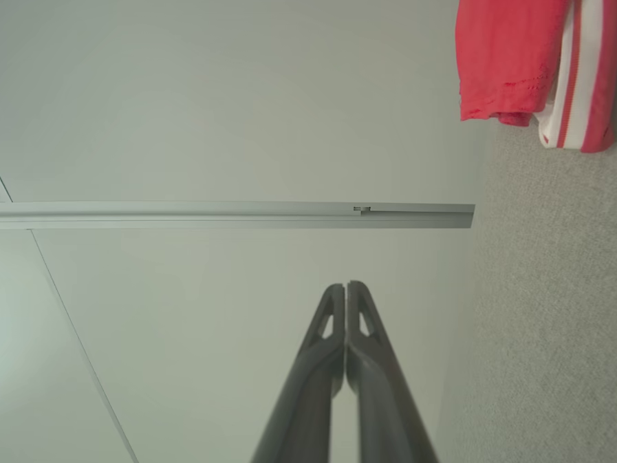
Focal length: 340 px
I'd like the distance from the camera to the spot at (587, 186). Report lengths in cm. Number only.
20.8
Depth reading at the spot at (191, 245)? Report lengths in cm. Number only.
73.5
Is the spot at (324, 9) farther from the camera than the spot at (179, 153), or is it the other way around?
spot at (179, 153)
What's the camera depth reading for the spot at (362, 205)? Report lengths in cm. Number only.
65.8
How do the spot at (71, 162) and the spot at (156, 307) compare, which is closer to the camera?
spot at (71, 162)
Give the 3D distance separating the spot at (362, 205) and the spot at (191, 245). Report lengths in cm. Number only.
36.6
